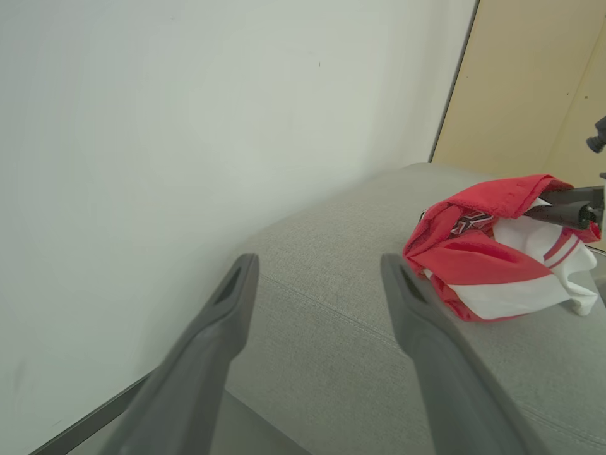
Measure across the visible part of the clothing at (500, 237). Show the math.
Physical span ≈ 14.4 cm
Endpoints: (497, 180), (506, 317)
Apparent span = √((506 - 497)² + (317 - 180)²) = 137 px
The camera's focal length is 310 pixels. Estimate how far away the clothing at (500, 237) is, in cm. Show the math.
Depth = focal length × physical span / apparent span = 310 × 14.4 / 137 = 32.6 cm
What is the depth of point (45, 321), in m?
0.353
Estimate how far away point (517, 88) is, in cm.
130.4
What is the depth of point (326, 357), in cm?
33.8
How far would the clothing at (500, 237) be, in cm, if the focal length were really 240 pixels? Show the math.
Depth = focal length × physical span / apparent span = 240 × 14.4 / 137 = 25.2 cm
